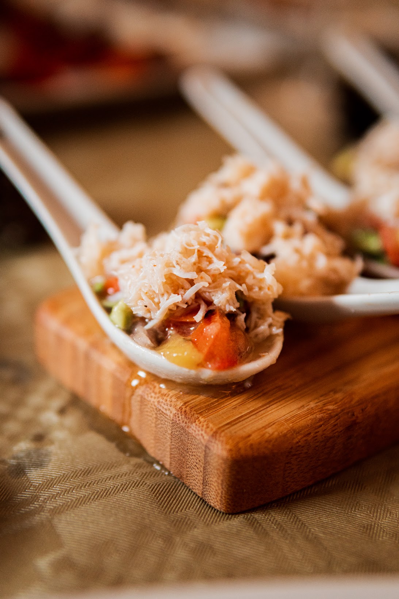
Q: Does the food garnish at (184,293) lie beyond 260 millimeters of the camera?
A: No
Q: Does the diced red tomato at (220,341) lie beyond 400 millimeters of the camera?
A: No
Q: Does the spoon handle at (253,129) lie beyond 400 millimeters of the camera?
A: No
Q: Does the point at (356,502) lie beyond 400 millimeters of the camera?
A: No
Q: Does the point at (37,418) lie beyond 360 millimeters of the camera?
A: No
Q: Does the point at (313,398) lie beyond 80 millimeters of the camera?
A: Yes
